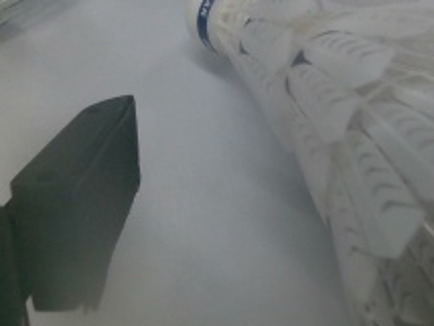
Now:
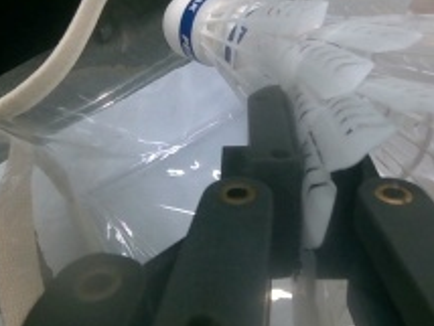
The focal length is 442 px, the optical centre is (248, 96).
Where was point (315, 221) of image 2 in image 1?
moved
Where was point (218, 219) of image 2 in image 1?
on the gripper
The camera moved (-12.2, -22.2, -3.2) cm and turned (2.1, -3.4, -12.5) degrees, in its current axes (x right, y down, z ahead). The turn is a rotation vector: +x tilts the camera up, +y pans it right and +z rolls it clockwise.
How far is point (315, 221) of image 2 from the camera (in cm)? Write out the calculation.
Same point in image 1: it moved, so can't triangulate
Estimated depth ≈ 8.1 cm
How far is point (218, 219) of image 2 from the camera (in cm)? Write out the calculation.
Same point in image 1: it moves with the camera, so can't triangulate
Estimated depth ≈ 6.5 cm
